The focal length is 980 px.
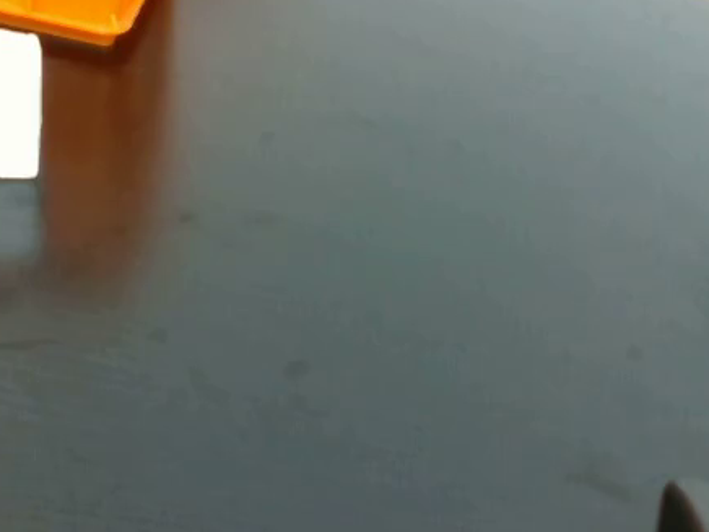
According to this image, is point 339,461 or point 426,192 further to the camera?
point 426,192

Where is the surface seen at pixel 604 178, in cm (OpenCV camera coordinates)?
(10.2, -3.6, 40.8)

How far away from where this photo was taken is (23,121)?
0.334 m

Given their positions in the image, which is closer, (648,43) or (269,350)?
(269,350)

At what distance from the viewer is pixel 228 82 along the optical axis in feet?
1.299

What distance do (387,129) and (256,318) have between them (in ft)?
0.418

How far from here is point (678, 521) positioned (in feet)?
0.356

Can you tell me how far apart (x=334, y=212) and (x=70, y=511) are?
150mm

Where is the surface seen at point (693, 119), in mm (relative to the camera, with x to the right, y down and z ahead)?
(156, -68, 463)

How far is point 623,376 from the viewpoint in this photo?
321 millimetres

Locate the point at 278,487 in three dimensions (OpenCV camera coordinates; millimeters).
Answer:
(-20, 58, 258)

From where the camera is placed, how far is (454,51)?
1.509 ft

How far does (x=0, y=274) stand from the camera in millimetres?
290

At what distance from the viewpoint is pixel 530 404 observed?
0.302m

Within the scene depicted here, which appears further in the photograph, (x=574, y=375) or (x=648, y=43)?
(x=648, y=43)

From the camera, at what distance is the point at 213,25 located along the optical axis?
42.5cm

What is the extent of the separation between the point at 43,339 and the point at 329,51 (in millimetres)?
209

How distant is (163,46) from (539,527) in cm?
24.6

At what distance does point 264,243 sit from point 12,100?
0.100m

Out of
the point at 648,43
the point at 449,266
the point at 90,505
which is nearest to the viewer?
the point at 90,505

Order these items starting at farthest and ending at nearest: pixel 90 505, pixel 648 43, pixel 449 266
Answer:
pixel 648 43 → pixel 449 266 → pixel 90 505

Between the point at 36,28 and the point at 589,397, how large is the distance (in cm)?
25.2

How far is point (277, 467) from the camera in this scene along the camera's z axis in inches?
10.31
